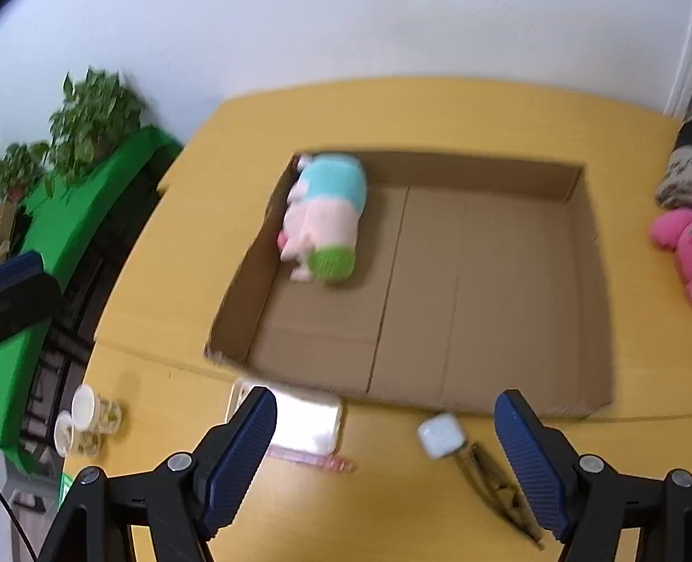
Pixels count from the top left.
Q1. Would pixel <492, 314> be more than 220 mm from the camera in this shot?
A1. Yes.

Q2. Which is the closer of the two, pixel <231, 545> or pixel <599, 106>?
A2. Pixel <231, 545>.

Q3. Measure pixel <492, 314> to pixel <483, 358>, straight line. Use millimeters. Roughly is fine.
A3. 59 mm.

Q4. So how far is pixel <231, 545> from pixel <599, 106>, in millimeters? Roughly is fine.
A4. 1047 mm.

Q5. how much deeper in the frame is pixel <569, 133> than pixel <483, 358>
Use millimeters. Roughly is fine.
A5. 143 mm.

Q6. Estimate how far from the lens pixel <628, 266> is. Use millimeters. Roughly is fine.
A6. 369 mm.

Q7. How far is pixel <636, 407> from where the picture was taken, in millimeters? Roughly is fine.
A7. 283 mm.

